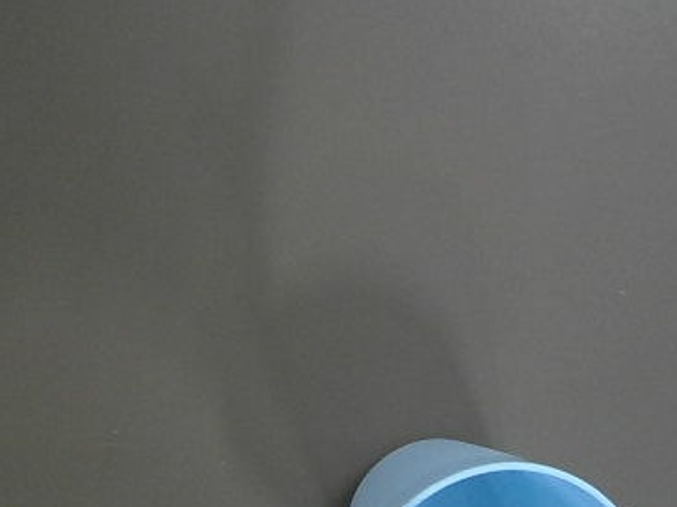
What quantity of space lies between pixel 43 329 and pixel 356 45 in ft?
0.43

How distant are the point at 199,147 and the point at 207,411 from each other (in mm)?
82

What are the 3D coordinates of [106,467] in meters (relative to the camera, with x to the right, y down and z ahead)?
(-0.070, 0.065, 0.270)

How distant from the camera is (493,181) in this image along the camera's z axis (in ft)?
0.94

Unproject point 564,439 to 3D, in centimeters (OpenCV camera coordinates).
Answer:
(7.6, 6.3, 28.6)

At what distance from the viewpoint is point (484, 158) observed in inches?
11.21

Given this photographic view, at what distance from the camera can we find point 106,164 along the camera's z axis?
272mm

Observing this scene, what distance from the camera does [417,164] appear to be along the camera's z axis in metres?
0.28

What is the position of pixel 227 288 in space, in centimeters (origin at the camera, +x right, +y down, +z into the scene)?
(-3.4, 1.1, 27.5)

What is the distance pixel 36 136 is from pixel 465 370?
15.2 cm

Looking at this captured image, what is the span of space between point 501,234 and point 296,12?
9.8 centimetres

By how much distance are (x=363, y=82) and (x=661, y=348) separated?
136 millimetres

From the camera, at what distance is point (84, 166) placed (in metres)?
0.27

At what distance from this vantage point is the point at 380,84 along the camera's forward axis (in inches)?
11.08

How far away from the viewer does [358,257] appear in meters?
0.28

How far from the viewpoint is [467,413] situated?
0.926 ft

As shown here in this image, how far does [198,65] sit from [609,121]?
0.450ft

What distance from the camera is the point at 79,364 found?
0.27m
